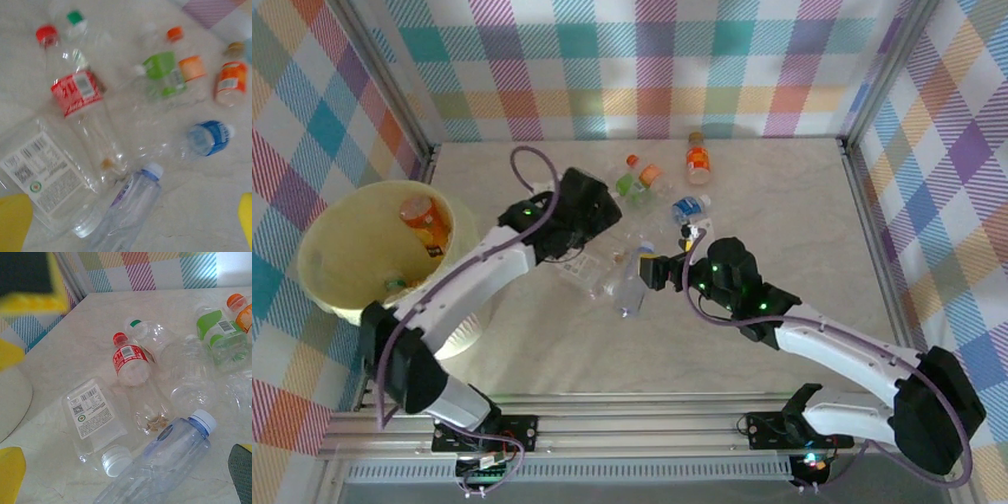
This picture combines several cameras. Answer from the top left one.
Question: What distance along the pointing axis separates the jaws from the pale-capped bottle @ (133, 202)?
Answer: 15.6cm

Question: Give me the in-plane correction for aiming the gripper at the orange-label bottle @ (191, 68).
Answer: 10.8cm right, then 0.3cm up

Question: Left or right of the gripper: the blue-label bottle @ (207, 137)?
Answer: right

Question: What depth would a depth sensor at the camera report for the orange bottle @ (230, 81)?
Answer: 43.0cm

